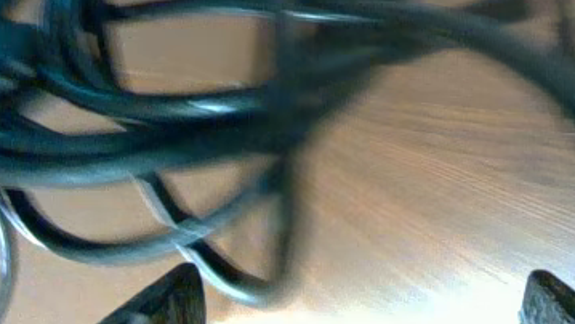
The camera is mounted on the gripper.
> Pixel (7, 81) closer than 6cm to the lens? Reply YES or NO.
NO
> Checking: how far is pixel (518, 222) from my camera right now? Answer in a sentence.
The distance between the lens and pixel (518, 222) is 29cm.
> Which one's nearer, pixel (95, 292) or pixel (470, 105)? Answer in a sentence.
In the comparison between pixel (95, 292) and pixel (470, 105), the closer to the camera is pixel (470, 105).
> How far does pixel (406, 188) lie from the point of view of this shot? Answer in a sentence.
Pixel (406, 188) lies at roughly 41cm from the camera.
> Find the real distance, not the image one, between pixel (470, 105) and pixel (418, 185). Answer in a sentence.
Measured in 3D, the distance from pixel (470, 105) to pixel (418, 185) is 8cm.
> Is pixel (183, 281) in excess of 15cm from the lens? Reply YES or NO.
NO
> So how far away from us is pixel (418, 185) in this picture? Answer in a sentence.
The range from the camera to pixel (418, 185) is 39cm.
